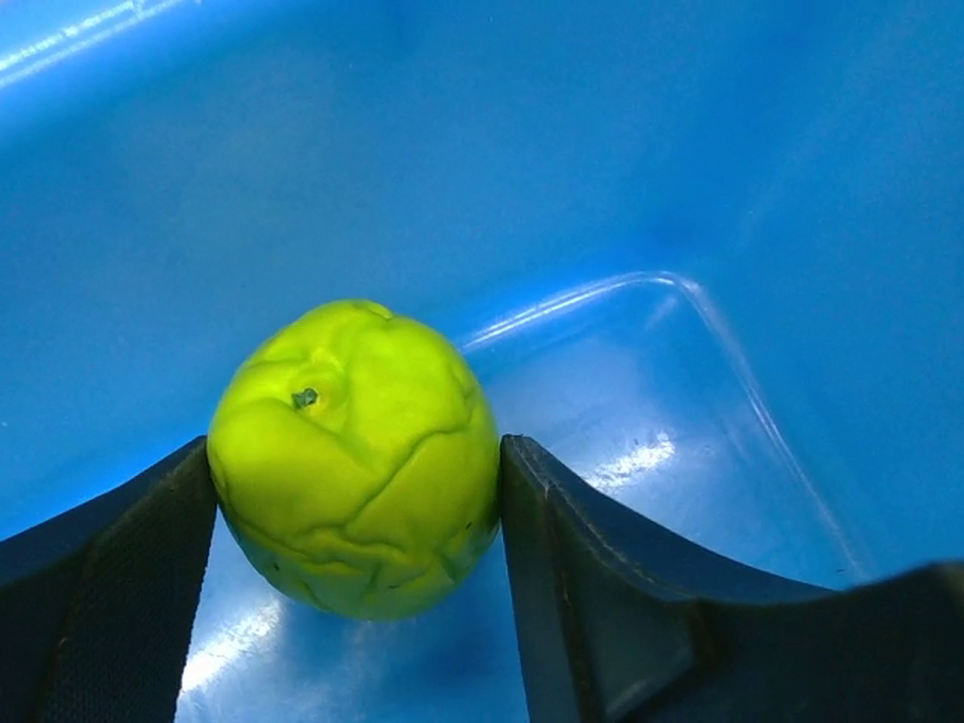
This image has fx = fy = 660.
Looking at the wrinkled green lime, how wide is it (centimeters)? approximately 5.6 cm
